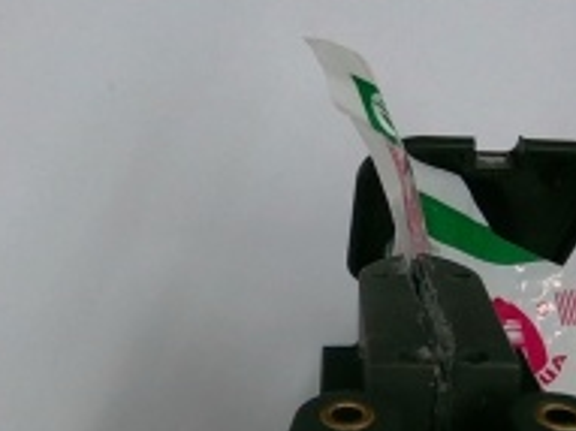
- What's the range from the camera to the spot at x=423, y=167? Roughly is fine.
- about 7 in
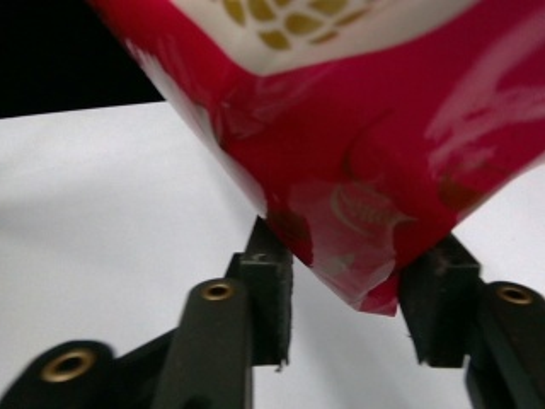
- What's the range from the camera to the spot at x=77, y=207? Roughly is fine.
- about 11 in
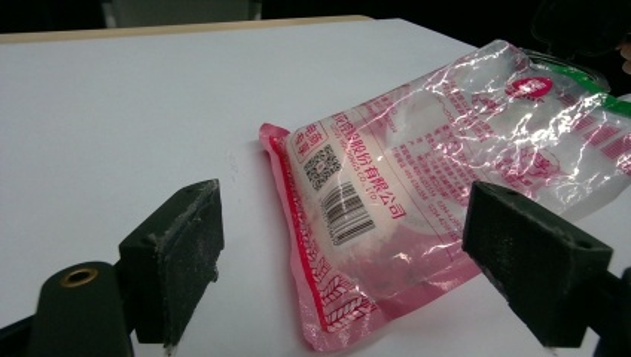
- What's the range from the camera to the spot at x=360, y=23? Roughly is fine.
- about 24 in
